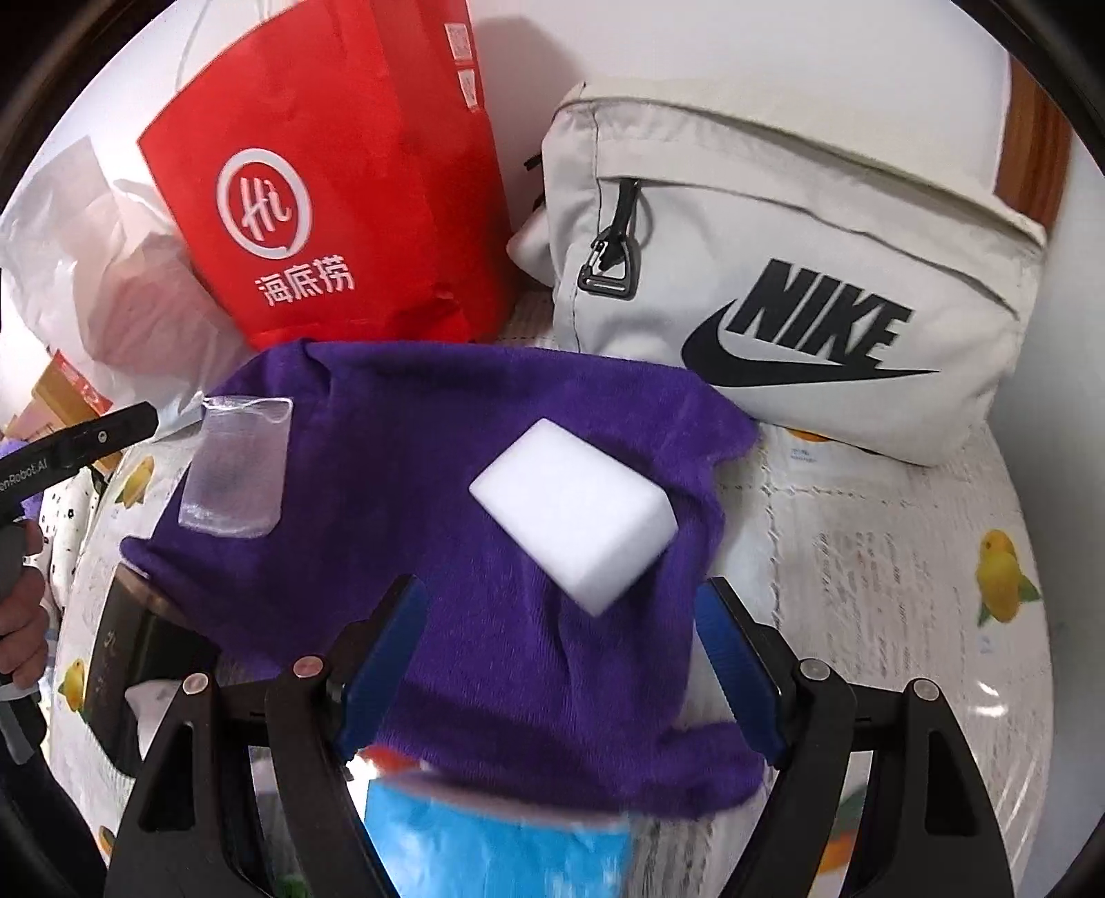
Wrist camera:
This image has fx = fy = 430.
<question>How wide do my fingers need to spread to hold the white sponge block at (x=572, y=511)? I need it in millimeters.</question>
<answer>About 49mm.</answer>
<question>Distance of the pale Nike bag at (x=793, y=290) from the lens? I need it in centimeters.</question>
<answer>About 16.4cm.</answer>
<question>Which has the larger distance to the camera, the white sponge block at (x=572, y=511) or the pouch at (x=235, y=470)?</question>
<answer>The pouch.</answer>
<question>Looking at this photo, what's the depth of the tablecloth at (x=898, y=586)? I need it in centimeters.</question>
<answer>About 16.6cm.</answer>
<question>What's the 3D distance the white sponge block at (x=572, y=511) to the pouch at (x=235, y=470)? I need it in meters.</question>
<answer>About 0.242m.</answer>
